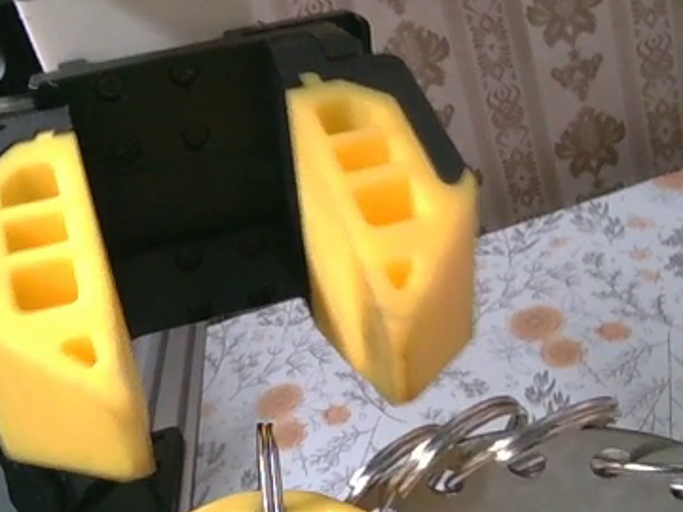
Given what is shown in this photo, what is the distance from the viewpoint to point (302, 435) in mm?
537

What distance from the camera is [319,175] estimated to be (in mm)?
133

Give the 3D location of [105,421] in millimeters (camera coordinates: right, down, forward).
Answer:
(-32, 23, 99)

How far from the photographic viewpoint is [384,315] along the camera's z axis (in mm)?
111

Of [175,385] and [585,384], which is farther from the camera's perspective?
[175,385]

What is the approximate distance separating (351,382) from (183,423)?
0.463 feet

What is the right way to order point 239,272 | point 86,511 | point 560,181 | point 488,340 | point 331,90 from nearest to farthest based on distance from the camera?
point 331,90 → point 239,272 → point 86,511 → point 488,340 → point 560,181

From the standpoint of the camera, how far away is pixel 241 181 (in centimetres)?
17.2

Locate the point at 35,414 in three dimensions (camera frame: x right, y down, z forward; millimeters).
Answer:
(-46, 24, 106)

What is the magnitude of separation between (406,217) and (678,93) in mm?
688

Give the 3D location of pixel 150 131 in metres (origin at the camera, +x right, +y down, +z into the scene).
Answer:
(-0.042, -0.027, 0.158)

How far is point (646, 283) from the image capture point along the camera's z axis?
1.860 feet

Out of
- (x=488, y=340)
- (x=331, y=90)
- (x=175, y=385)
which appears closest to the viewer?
(x=331, y=90)

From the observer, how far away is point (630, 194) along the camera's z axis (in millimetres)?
676

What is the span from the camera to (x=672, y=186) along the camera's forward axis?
2.182 ft

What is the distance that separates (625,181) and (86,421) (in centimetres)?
74.5

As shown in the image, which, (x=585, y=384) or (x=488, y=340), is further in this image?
(x=488, y=340)

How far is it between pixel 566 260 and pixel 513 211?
156mm

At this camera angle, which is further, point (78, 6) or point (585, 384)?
point (585, 384)

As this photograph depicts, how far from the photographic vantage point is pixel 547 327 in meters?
0.560

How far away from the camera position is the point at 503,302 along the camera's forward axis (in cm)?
60.1

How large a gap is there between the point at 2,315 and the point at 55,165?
0.034 meters

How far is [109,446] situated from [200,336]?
600mm
